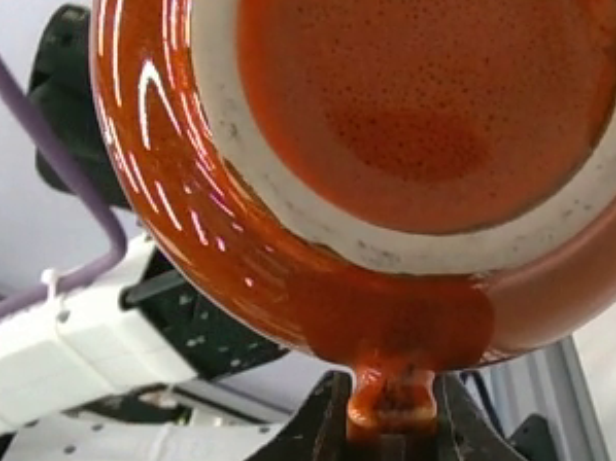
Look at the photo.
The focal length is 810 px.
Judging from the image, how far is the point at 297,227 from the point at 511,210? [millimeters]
It comes to 27 millimeters.
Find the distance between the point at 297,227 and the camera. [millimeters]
Maybe 102 millimeters.
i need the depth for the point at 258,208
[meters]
The depth is 0.10 meters.
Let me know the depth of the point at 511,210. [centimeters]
About 10 centimeters.
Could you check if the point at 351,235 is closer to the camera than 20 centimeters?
yes
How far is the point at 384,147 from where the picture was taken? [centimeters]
About 10 centimeters from the camera.
